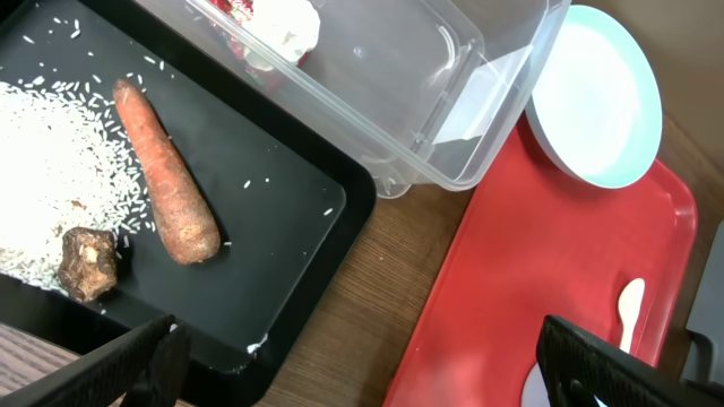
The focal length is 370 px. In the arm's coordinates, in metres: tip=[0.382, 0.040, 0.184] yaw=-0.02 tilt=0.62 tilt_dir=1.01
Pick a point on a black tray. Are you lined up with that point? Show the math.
Black tray: at (294, 259)
Spot straight below the gripper: (271, 263)
Error right in the image: about 0.017 m
Error up in the image: about 0.002 m
Image right, in the arm's axes = (cos(yaw), sin(yaw)) = (cos(-0.02), sin(-0.02)) = (1.000, -0.020)
Image up, in the arm's axes = (-sin(yaw), cos(yaw)) = (0.020, 1.000)
Move = error right * image right + error up * image up = 0.017 * (1.000, -0.020) + 0.002 * (0.020, 1.000) = (0.017, 0.002) m
Target = tip + move = (0.382, 0.040) + (0.017, 0.002) = (0.399, 0.042) m
Distance to move = sqrt(0.017^2 + 0.002^2) = 0.017 m
Lined up (within 0.02 m)? 0.017 < 0.02, so yes
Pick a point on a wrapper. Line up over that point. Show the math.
Wrapper: at (272, 20)
Spot straight below the gripper: (271, 263)
Error right in the image: about -0.010 m
Error up in the image: about 0.160 m
Image right, in the arm's axes = (cos(yaw), sin(yaw)) = (cos(-0.02), sin(-0.02)) = (1.000, -0.020)
Image up, in the arm's axes = (-sin(yaw), cos(yaw)) = (0.020, 1.000)
Move = error right * image right + error up * image up = -0.010 * (1.000, -0.020) + 0.160 * (0.020, 1.000) = (-0.007, 0.160) m
Target = tip + move = (0.382, 0.040) + (-0.007, 0.160) = (0.375, 0.200) m
Distance to move = sqrt((-0.007)^2 + 0.160^2) = 0.160 m
Lined up before moving (within 0.02 m)? 0.160 >= 0.02, so no
